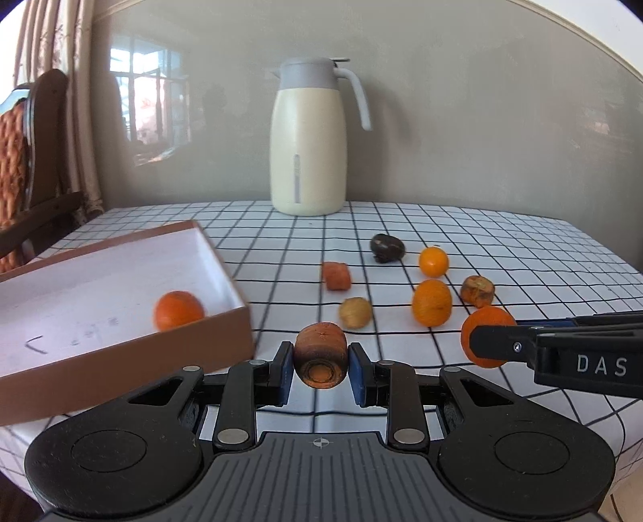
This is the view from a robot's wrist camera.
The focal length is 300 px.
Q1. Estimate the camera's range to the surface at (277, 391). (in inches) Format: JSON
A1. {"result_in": 3.9}

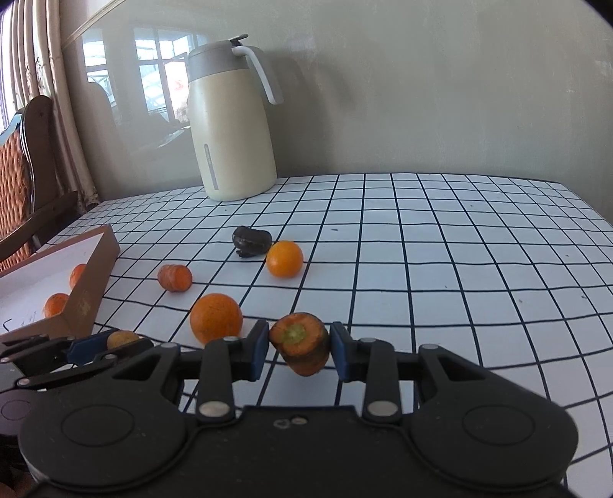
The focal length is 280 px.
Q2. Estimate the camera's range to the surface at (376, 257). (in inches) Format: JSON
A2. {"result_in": 10.8}

